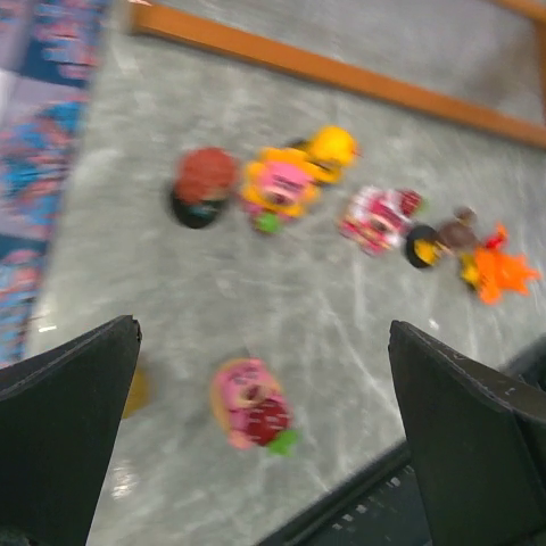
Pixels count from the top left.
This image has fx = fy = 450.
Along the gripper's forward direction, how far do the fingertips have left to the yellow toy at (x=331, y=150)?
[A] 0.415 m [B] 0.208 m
[B] 0.208 m
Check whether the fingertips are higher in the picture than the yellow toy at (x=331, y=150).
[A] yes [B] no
[B] no
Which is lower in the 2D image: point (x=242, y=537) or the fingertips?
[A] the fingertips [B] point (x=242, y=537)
[B] point (x=242, y=537)
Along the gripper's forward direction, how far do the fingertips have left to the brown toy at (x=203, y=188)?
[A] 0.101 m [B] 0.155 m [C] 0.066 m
[B] 0.155 m
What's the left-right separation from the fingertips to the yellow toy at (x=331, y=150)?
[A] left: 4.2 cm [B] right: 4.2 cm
[B] right: 4.2 cm
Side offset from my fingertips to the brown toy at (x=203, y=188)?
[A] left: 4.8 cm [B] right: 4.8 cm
[A] left: 4.8 cm
